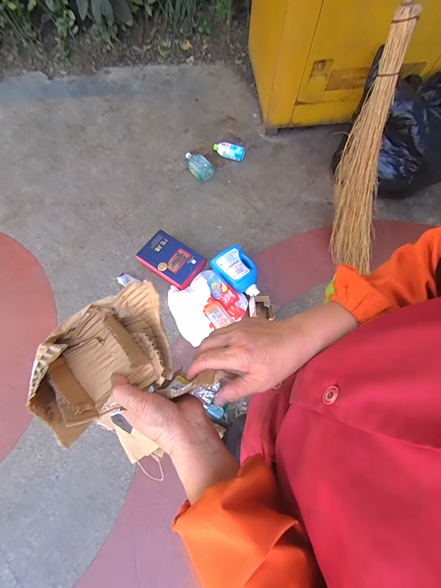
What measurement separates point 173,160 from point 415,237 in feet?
4.873

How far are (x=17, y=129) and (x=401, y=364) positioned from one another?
7.797ft

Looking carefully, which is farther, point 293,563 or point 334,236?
point 334,236

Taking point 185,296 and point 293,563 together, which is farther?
point 185,296

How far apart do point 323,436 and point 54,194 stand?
181.1 cm

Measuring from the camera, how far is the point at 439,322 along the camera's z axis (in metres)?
0.186

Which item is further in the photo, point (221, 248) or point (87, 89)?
point (87, 89)

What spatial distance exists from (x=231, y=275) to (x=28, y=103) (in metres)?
1.931

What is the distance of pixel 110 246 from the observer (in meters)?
1.394

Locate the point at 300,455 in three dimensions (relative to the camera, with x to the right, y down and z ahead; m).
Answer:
(0.072, 0.146, 0.237)

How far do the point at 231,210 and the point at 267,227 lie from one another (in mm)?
230

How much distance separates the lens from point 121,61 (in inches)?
74.98

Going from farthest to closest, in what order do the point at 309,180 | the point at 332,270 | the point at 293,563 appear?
1. the point at 309,180
2. the point at 332,270
3. the point at 293,563

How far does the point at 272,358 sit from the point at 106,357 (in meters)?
0.201

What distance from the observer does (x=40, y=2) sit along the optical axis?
1.707 metres

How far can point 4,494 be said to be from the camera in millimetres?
1053

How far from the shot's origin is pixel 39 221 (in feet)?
4.748

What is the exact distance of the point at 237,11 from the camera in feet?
5.956

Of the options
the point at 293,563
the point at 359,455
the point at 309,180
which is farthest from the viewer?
the point at 309,180

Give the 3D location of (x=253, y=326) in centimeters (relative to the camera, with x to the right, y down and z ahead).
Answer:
(3.8, 3.8, 30.2)

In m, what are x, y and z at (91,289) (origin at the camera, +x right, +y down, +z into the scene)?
(-0.659, -0.024, 1.315)

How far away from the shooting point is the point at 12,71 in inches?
75.12

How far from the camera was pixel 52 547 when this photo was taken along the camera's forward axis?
987 mm
